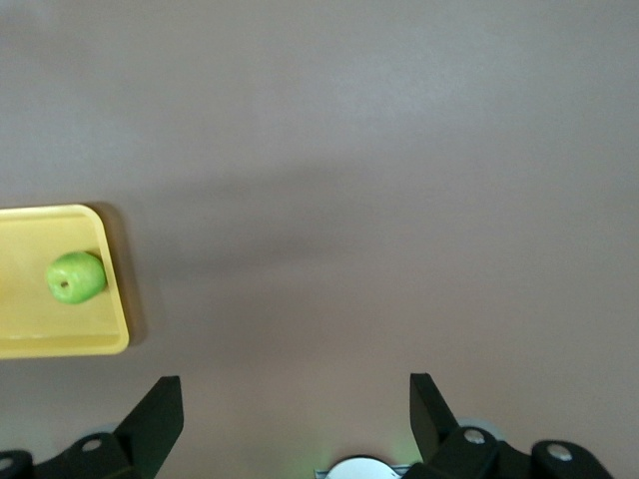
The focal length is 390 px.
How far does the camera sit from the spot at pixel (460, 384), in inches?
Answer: Roughly 27.0 in
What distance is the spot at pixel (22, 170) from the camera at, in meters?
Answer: Roughly 0.614 m
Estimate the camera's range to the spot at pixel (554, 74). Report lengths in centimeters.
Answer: Roughly 53.7 cm
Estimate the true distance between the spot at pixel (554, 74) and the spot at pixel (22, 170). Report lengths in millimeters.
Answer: Roughly 820 mm
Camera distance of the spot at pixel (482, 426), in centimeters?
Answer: Roughly 70.7 cm
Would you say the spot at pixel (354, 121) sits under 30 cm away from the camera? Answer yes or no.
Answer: No
